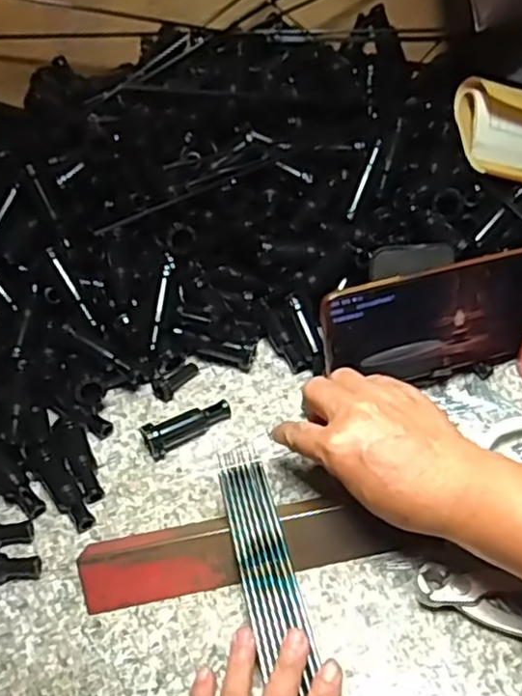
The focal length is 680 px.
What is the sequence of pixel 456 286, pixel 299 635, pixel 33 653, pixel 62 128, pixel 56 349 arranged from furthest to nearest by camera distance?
pixel 62 128 → pixel 56 349 → pixel 456 286 → pixel 33 653 → pixel 299 635

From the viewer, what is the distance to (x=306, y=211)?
0.54 metres

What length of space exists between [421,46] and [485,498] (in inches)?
19.22

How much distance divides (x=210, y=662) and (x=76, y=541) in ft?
0.42

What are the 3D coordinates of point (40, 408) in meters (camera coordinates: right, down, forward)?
(-0.165, 0.048, 0.521)

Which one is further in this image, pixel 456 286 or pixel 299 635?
pixel 456 286

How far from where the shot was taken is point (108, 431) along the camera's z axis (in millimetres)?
516

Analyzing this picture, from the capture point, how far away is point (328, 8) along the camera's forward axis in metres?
0.65

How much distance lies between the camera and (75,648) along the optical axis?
15.82 inches

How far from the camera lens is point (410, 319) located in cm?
50.2

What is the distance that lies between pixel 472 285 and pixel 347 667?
0.904 ft

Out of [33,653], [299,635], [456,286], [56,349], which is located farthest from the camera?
[56,349]

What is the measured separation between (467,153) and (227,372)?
268 mm

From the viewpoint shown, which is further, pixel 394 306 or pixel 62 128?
pixel 62 128

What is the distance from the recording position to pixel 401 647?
0.38 metres

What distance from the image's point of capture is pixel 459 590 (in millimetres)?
391

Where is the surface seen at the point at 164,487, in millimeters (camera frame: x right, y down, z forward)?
(-68, 100, 480)

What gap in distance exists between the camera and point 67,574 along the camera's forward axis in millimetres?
437

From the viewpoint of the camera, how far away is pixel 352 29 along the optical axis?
665 mm

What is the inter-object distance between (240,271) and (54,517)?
239 millimetres

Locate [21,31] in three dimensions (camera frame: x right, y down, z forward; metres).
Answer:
(-0.199, -0.261, 0.623)
